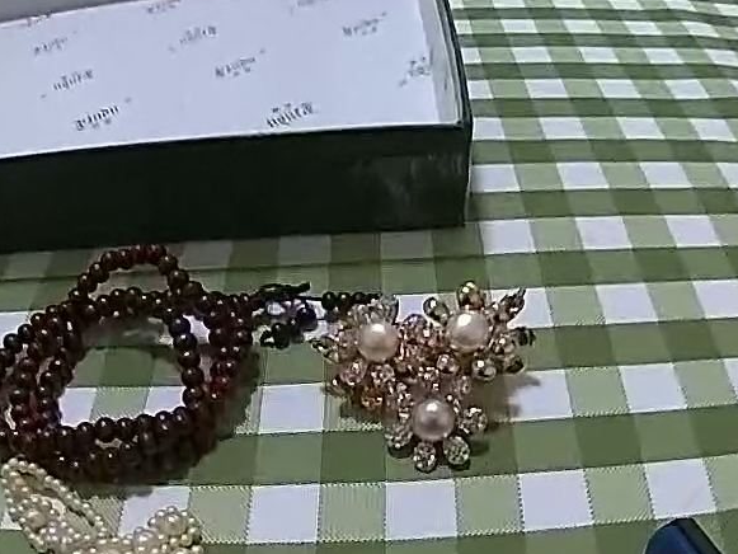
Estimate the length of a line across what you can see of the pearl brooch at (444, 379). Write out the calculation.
Real size ~ 4.4 cm
Opposite edges: (341, 397), (525, 366)
Apparent size = sqrt((525 - 341)**2 + (397 - 366)**2) = 187 px
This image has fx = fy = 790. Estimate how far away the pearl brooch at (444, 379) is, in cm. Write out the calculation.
Distance = focal length * real size / apparent size = 790 * 4.4 / 187 = 18.6 cm
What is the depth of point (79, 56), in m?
0.334
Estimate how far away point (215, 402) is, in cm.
17.6
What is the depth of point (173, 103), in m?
0.289
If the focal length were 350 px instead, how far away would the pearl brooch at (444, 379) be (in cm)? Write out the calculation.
Distance = focal length * real size / apparent size = 350 * 4.4 / 187 = 8.2 cm
